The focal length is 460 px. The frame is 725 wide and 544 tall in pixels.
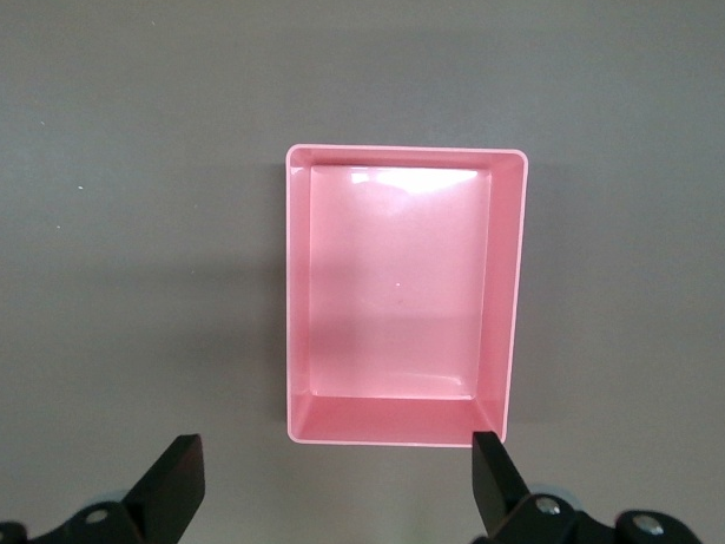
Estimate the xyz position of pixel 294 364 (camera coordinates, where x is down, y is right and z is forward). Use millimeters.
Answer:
(103, -76, 512)

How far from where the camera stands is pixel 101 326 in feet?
1.932

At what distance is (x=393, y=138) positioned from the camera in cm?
54.3

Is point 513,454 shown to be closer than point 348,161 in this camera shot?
No

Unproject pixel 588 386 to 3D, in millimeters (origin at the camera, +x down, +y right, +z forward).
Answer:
(148, 294, 584)

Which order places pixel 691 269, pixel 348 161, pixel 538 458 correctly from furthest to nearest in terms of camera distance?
pixel 538 458, pixel 691 269, pixel 348 161

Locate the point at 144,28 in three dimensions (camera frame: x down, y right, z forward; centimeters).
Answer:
(-28.3, -25.4, 53.1)

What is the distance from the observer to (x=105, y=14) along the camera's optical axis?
530 mm

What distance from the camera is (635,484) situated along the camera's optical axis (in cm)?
60.4

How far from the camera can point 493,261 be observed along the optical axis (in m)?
0.538

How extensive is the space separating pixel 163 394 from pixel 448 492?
40.4 cm

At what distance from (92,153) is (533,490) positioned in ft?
2.343

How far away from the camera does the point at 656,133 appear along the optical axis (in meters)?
0.533

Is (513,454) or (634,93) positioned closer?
(634,93)

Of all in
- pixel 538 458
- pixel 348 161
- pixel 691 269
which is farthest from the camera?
pixel 538 458

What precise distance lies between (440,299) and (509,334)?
0.365 ft

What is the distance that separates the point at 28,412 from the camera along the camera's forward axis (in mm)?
610

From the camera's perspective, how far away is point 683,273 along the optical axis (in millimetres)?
557

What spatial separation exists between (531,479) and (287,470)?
0.329 meters

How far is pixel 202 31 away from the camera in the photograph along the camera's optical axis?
20.85 inches

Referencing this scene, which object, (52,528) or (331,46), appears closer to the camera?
(331,46)

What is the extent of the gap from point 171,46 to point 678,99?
1.959 ft

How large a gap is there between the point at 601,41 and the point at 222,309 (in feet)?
1.820
